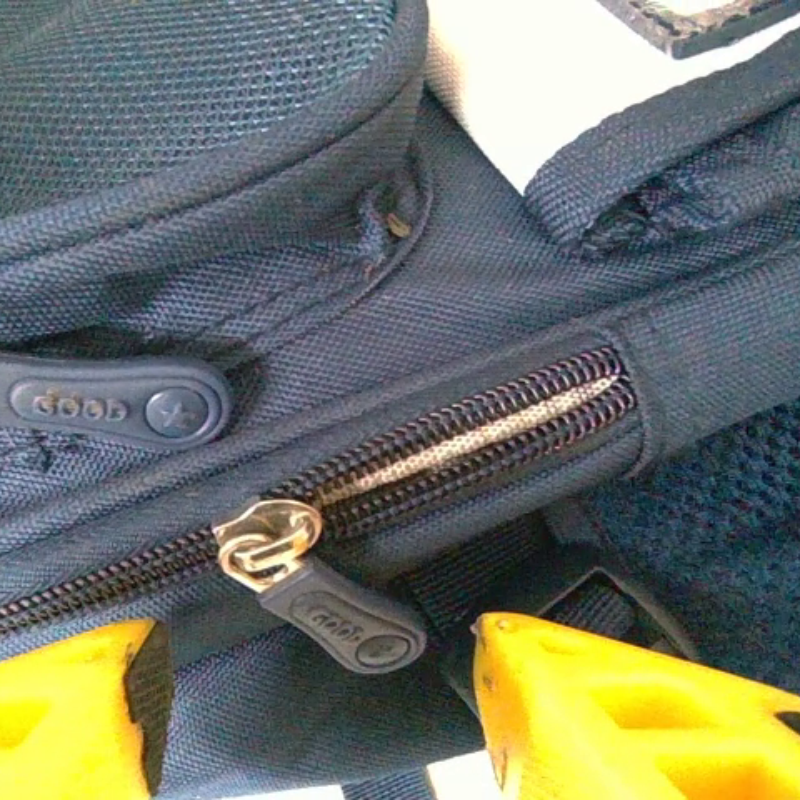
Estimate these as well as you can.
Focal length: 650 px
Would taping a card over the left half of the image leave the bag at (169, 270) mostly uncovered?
no
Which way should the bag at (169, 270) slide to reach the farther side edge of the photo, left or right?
right
